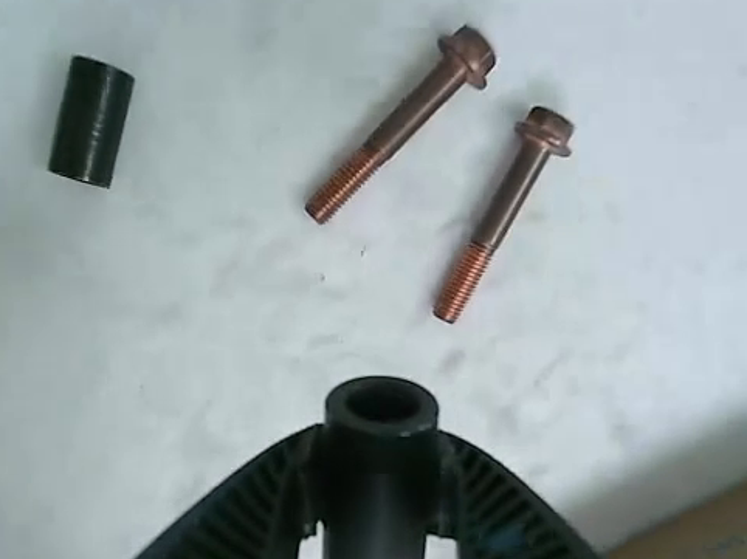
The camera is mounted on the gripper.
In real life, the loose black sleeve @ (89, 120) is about 3.3 cm long.
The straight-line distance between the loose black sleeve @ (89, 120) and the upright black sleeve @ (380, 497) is 14.4 cm.
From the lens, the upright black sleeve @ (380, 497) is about 11.9 cm away.
